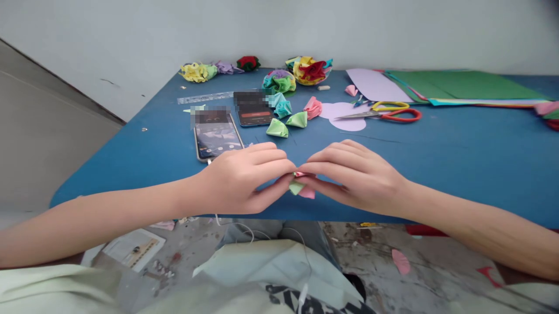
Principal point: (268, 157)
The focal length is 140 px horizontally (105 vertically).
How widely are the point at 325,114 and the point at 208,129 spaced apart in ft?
0.853

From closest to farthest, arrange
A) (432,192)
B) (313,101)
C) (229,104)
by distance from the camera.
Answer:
(432,192)
(313,101)
(229,104)

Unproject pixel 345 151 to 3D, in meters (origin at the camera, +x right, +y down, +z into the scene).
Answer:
(0.068, -0.007, 0.122)

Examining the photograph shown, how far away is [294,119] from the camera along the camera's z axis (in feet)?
0.881

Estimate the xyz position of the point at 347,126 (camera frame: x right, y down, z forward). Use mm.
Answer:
(171, -89, 299)

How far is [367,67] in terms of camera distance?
0.521 meters

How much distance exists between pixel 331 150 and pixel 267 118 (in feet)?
0.672

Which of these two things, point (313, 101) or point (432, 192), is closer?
point (432, 192)

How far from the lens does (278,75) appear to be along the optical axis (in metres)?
0.343

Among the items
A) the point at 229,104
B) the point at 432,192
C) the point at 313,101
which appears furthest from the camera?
the point at 229,104

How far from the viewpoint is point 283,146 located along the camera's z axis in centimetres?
25.6

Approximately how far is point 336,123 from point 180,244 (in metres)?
1.186

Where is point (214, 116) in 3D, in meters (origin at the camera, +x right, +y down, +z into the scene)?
(-0.114, -0.114, 0.292)

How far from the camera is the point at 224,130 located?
0.266 metres

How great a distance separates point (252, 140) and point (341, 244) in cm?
109.6

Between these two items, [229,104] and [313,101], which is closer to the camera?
[313,101]

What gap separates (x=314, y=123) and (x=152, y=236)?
1273 mm

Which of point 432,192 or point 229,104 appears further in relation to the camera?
point 229,104

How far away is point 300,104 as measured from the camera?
351 millimetres

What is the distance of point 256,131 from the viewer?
281 mm

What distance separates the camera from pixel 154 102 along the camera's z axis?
0.342m

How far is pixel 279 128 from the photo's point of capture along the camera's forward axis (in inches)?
9.81

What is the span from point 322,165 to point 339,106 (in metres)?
0.310
